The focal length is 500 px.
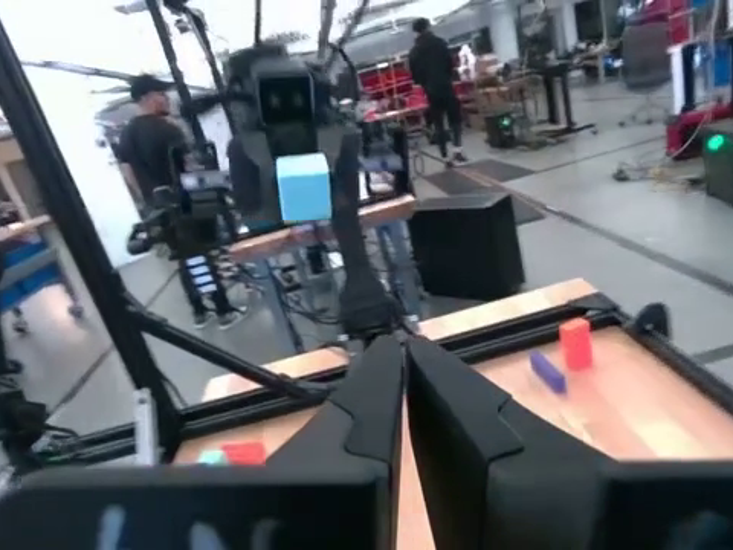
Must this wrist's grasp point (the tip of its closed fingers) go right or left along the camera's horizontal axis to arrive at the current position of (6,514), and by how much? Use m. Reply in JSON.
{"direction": "left", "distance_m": 0.035}

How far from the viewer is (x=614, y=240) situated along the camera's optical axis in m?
3.142

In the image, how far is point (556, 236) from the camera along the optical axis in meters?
3.420

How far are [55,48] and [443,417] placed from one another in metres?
5.465

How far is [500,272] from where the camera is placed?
2633 mm

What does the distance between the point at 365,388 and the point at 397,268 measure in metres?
2.196

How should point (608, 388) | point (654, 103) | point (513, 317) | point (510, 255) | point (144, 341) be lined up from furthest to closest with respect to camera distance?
point (654, 103) > point (510, 255) > point (513, 317) > point (144, 341) > point (608, 388)

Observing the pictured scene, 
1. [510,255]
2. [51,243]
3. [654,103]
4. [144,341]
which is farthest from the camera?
[654,103]

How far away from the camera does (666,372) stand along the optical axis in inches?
25.11

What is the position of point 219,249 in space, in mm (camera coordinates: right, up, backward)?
(-618, 106, -2068)

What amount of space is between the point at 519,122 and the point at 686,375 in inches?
230.83

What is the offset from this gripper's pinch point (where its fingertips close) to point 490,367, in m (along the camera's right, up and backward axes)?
(0.180, -0.122, -0.644)

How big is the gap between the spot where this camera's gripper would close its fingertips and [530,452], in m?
0.051

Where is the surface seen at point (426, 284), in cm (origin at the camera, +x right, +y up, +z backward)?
(35.8, -5.8, -294.8)

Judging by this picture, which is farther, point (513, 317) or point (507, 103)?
point (507, 103)

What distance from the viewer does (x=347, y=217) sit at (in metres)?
0.768

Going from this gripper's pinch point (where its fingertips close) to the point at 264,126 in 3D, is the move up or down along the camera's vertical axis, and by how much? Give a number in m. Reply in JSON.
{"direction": "up", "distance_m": 0.141}

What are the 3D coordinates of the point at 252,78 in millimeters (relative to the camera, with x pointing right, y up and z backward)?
(-96, 166, -414)

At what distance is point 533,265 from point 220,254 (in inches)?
76.28

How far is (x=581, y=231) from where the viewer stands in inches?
133.75

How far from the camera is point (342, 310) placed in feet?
2.483

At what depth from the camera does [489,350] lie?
0.772 meters

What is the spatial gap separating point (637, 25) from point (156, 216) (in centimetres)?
559.8

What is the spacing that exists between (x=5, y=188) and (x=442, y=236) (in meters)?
4.242

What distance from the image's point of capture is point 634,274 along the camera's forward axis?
8.710 feet

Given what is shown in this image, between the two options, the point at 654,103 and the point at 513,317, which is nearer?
the point at 513,317

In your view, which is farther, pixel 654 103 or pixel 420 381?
pixel 654 103
